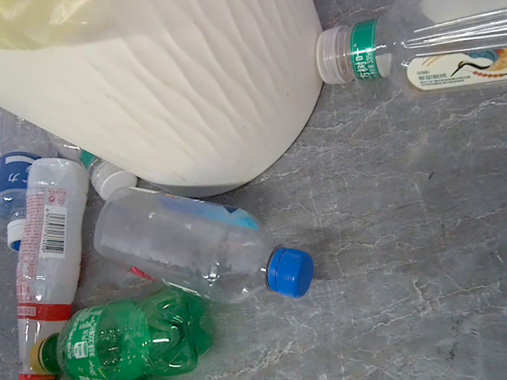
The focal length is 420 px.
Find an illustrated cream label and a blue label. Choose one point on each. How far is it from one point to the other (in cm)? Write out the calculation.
Illustrated cream label: pixel (487, 66), depth: about 26.6 cm
Blue label: pixel (234, 217), depth: about 29.8 cm
Difference in the image plane: about 18.5 cm
Depth difference = 29.8 - 26.6 = 3.2 cm
Straight-line distance = sqrt(difference in the image plane^2 + depth difference^2) = sqrt(18.5^2 + 3.2^2) = 18.8 cm
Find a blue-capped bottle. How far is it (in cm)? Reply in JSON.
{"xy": [196, 245], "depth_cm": 29.0}
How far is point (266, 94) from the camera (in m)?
0.298
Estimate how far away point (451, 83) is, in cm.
28.8
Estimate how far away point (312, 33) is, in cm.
32.6
